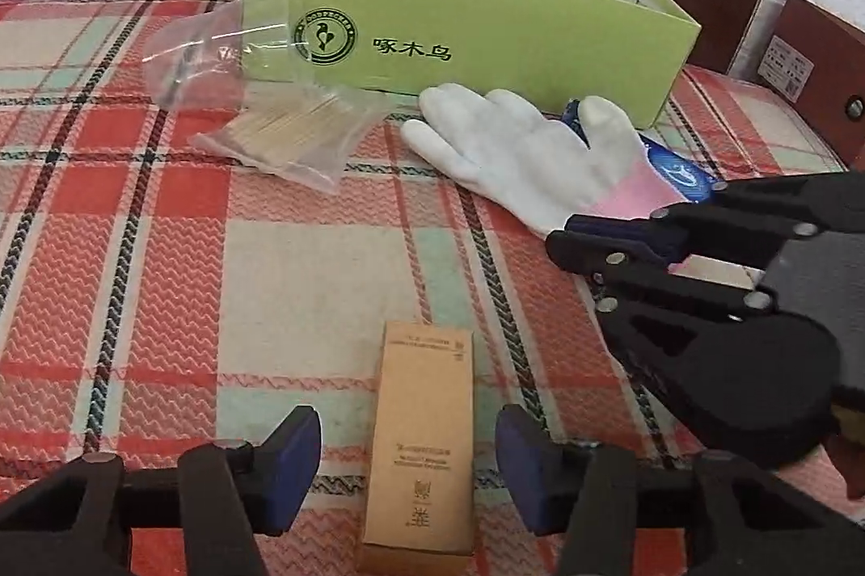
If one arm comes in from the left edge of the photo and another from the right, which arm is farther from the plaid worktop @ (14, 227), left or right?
right
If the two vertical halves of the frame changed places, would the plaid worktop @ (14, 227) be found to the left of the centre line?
no
